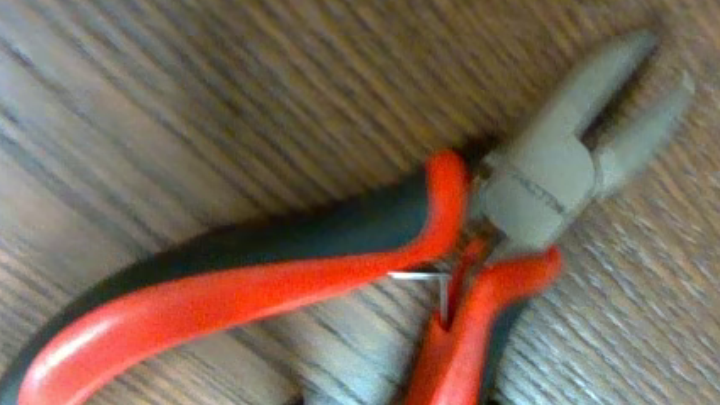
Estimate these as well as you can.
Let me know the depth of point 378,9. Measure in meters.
About 0.075 m
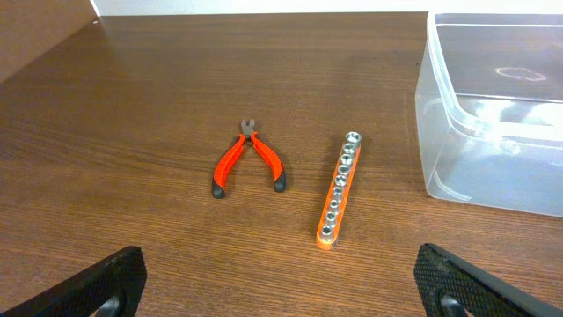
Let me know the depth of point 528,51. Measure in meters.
About 0.299 m
